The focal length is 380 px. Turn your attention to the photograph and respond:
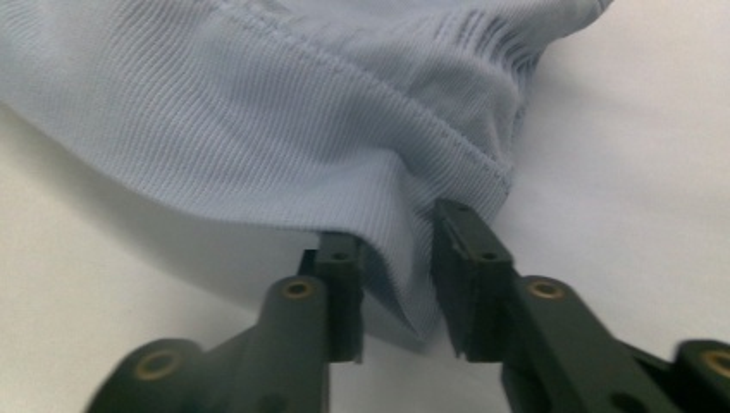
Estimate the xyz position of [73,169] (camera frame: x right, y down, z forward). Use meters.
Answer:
(-0.116, -0.015, 0.148)

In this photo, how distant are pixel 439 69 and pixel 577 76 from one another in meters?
0.107

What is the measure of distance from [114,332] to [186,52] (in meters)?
0.088

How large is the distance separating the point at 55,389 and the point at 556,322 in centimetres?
13.5

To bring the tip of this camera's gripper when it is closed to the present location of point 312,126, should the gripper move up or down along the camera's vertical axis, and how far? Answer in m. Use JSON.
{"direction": "up", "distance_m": 0.027}

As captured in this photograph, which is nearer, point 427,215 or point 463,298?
point 463,298

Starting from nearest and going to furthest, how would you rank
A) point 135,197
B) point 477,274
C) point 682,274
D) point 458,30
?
point 477,274 < point 458,30 < point 682,274 < point 135,197

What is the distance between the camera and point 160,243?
0.131m

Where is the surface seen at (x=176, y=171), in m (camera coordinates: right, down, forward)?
(-0.049, -0.009, 0.098)

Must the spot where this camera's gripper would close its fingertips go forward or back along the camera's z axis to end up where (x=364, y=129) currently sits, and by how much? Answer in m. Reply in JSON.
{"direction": "back", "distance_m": 0.018}

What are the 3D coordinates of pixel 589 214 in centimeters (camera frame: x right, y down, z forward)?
(7.8, 0.3, 12.9)

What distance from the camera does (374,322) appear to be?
102 millimetres

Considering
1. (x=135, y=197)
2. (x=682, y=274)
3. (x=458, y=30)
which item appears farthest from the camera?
(x=135, y=197)

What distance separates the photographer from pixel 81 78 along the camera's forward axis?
0.098 m

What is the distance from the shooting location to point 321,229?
8.6 cm

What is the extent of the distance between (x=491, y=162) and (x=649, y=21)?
153mm

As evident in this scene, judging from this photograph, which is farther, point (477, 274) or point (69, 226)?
point (69, 226)

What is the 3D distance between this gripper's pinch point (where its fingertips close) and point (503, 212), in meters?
0.044

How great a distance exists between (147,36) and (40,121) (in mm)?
53

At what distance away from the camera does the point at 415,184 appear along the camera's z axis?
0.099m

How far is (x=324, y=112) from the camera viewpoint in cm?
9.2

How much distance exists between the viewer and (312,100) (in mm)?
91

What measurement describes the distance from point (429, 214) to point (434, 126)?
0.023 metres

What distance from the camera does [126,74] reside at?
0.094 meters

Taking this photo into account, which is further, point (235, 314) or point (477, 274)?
point (235, 314)

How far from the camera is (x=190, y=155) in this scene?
9.7 centimetres

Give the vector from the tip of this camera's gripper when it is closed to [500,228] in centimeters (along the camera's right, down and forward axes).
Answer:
(3.8, 0.1, 1.5)
